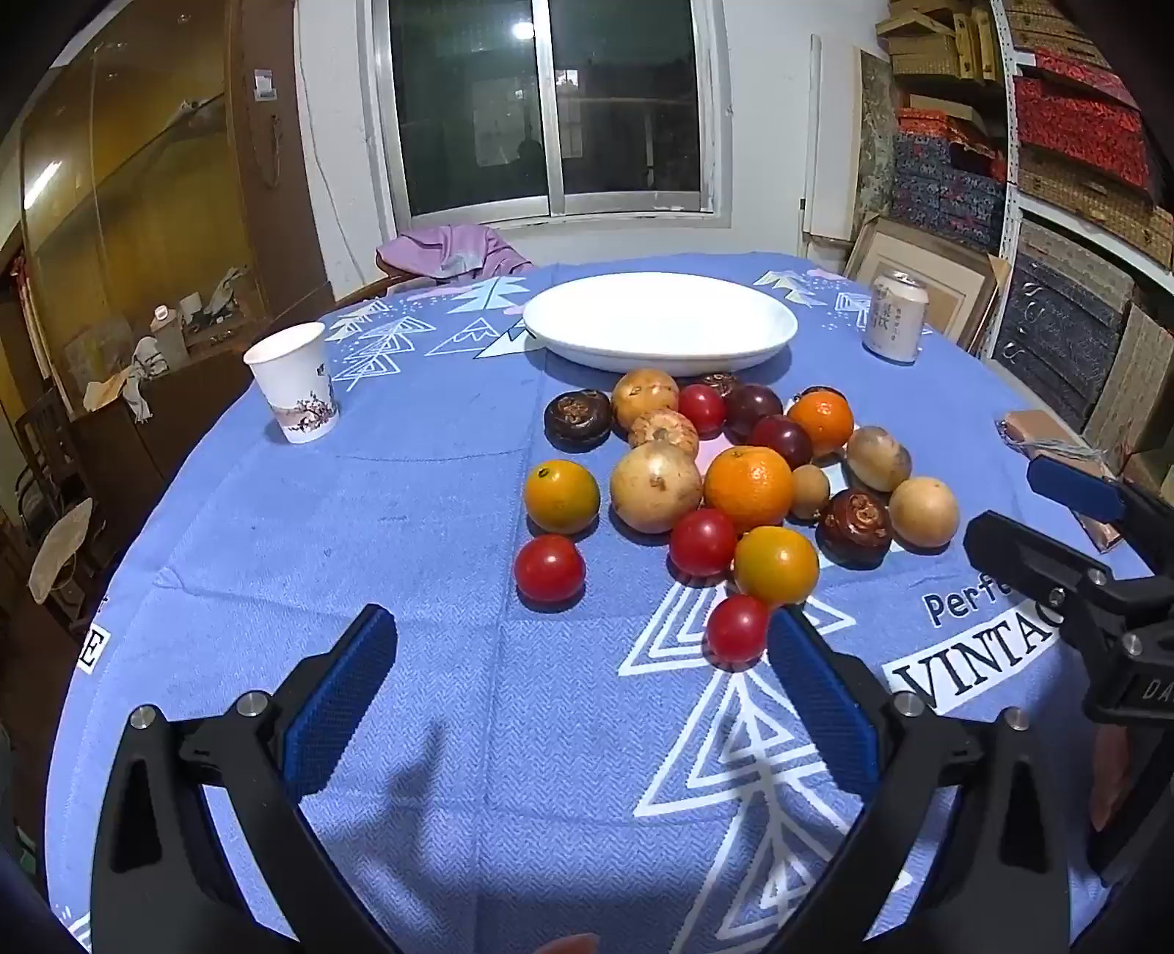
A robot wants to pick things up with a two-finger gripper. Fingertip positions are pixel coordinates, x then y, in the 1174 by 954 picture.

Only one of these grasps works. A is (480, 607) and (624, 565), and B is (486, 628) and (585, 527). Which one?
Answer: A

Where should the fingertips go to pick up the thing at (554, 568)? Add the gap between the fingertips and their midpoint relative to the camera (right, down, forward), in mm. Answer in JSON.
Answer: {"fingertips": [[507, 623], [594, 547]], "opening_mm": 57, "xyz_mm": [-12, 45, 200]}

